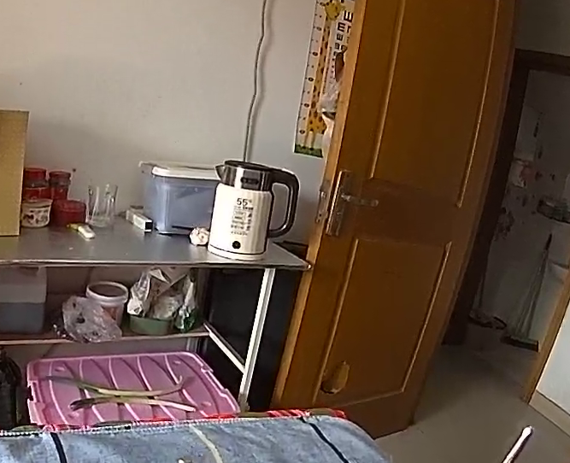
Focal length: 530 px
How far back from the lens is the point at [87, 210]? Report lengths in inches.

57 inches

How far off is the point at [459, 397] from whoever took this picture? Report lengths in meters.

2.57 meters

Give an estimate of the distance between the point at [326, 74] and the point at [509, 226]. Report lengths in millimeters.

2263 millimeters

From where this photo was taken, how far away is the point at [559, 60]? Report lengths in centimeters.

273 centimeters

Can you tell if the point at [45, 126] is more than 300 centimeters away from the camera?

No

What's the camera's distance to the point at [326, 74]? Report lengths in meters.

1.85 meters

